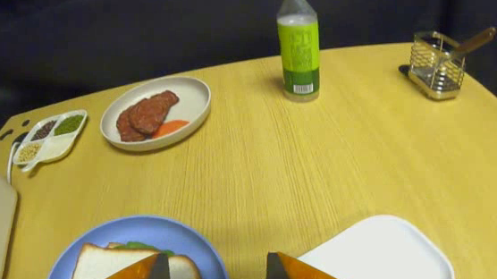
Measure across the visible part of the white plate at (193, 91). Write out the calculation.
Physical size: about 20.2 cm
Opposite edges: (102, 132), (209, 96)
Size in pixels = sqrt((209 - 102)^2 + (132 - 96)^2) = 113 px
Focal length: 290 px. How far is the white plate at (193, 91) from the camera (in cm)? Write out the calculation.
Depth = focal length * physical size / size in pixels = 290 * 20.2 / 113 = 51.8 cm
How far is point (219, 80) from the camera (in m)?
0.588
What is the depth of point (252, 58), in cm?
66.7
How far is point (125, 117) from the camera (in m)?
0.492
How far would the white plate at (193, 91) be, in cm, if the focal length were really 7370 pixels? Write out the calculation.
Depth = focal length * physical size / size in pixels = 7370 * 20.2 / 113 = 1317.5 cm
